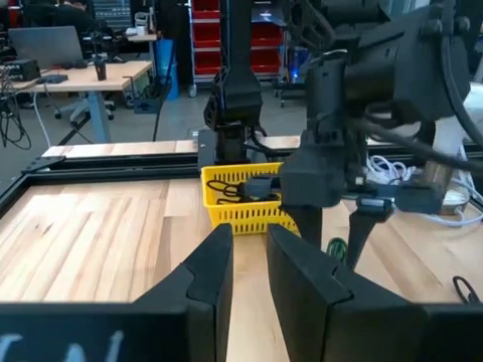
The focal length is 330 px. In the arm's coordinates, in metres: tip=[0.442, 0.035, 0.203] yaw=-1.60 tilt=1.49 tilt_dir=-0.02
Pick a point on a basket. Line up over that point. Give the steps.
Basket: pixel (250, 216)
Spot straight below the gripper: below the picture
Offset right in the picture ≈ 0.019 m
Offset up in the picture ≈ 0.274 m
Picture right, in the arm's axes = (cos(yaw), sin(yaw)) = (cos(-1.60), sin(-1.60)) = (-0.029, -1.000)
Picture up, in the arm's axes = (-sin(yaw), cos(yaw)) = (1.000, -0.029)
Move = offset right × picture right + offset up × picture up = 0.019 × (-0.029, -1.000) + 0.274 × (1.000, -0.029) = (0.273, -0.027) m
Goal = tip + move = (0.442, 0.035) + (0.273, -0.027) = (0.715, 0.008) m
Length of the move = √(0.273² + (-0.027)²) = 0.274 m
Lined up before the move (within 0.02 m)? 0.274 ≥ 0.02, so no
